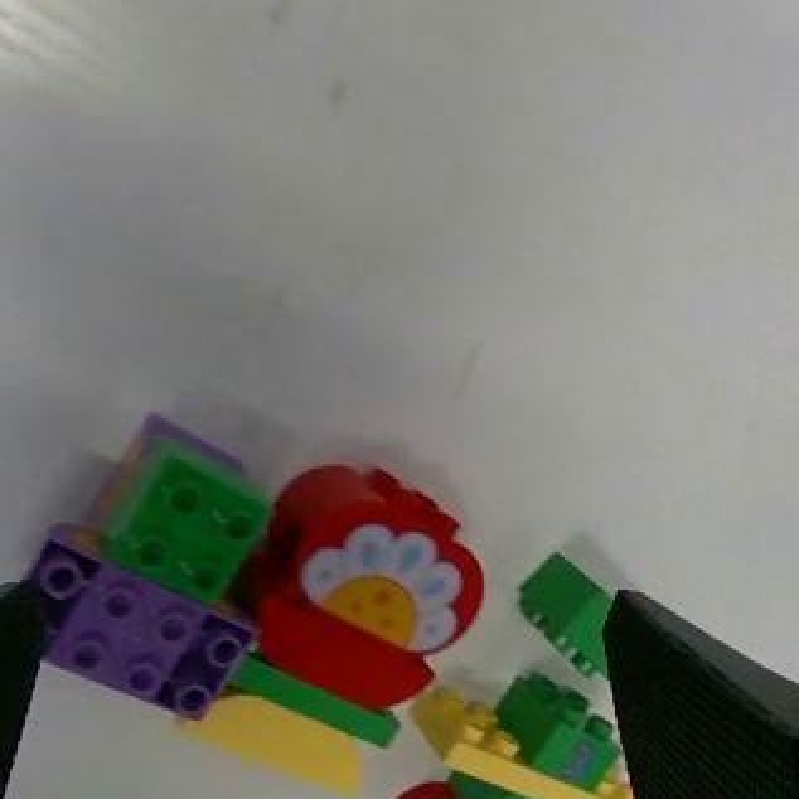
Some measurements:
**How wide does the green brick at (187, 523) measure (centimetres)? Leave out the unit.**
3.5

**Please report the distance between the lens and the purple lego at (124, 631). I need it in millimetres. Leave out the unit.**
253

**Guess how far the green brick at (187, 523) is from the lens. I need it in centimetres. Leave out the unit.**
24.9

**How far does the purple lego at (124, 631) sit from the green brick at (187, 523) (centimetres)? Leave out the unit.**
3.3

